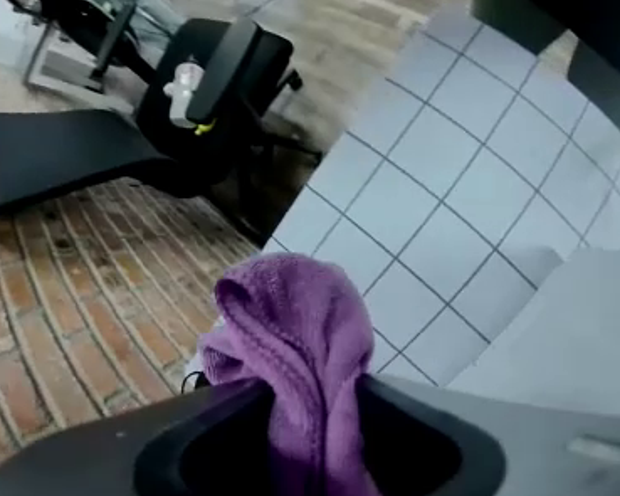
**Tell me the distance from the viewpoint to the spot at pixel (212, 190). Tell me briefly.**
The camera is 115.4 centimetres from the spot at pixel (212, 190).

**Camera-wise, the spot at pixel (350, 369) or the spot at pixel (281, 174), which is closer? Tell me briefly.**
The spot at pixel (350, 369), by the look of it.

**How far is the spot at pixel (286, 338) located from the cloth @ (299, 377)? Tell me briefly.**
Looks like 1.5 centimetres.

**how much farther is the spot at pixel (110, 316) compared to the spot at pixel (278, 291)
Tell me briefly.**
I'd say 28.0 centimetres.

